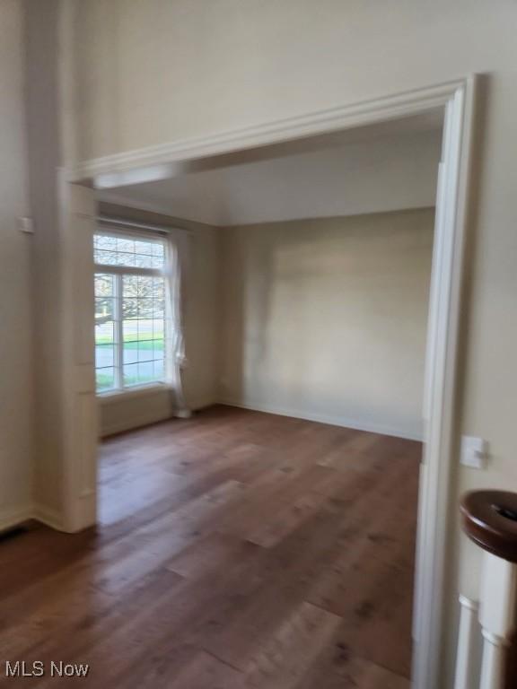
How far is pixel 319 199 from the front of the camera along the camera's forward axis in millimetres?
5219

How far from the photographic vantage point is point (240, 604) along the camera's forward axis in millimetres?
2299

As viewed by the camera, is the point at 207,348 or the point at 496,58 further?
the point at 207,348

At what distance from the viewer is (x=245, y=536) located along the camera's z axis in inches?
117

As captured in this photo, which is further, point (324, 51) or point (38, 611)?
point (38, 611)

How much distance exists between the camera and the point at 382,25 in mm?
1623

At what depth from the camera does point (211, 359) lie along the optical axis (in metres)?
6.51

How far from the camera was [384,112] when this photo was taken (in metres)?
1.64

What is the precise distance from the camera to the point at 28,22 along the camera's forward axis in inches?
113

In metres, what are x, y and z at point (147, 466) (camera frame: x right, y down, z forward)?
(-1.03, 1.14, 4.13)

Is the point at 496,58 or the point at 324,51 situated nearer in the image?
the point at 496,58

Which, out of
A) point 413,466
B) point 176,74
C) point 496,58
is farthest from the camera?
point 413,466

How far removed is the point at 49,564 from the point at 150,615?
0.80 metres

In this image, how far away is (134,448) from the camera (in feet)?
15.3

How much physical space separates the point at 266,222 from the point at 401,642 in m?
5.00

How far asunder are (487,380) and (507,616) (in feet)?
2.84

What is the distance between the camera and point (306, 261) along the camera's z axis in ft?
18.8

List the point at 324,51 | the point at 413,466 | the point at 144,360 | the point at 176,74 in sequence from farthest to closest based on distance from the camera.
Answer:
1. the point at 144,360
2. the point at 413,466
3. the point at 176,74
4. the point at 324,51

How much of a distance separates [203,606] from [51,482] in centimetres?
142

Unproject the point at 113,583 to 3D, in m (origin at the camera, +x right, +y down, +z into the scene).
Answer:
(-0.80, 1.31, 2.43)

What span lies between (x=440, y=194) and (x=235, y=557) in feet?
7.55

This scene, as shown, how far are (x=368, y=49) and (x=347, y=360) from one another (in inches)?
163

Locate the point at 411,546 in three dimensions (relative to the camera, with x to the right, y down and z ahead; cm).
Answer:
(99, 131, 287)
